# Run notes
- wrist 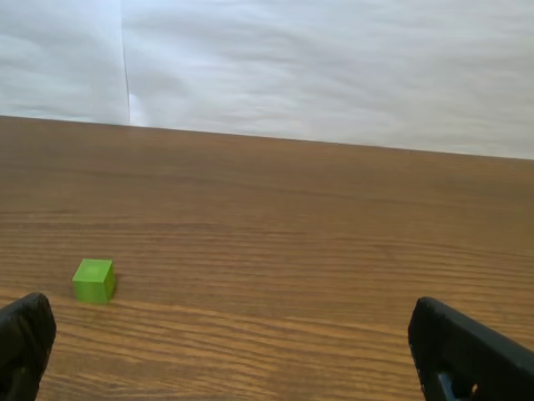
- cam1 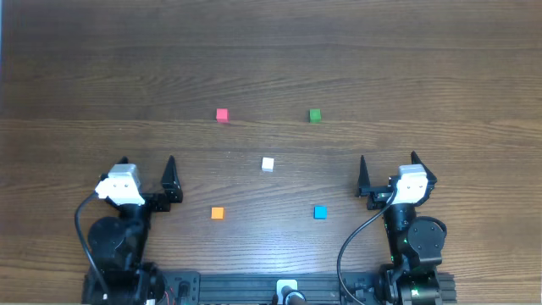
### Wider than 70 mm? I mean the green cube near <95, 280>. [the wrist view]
no

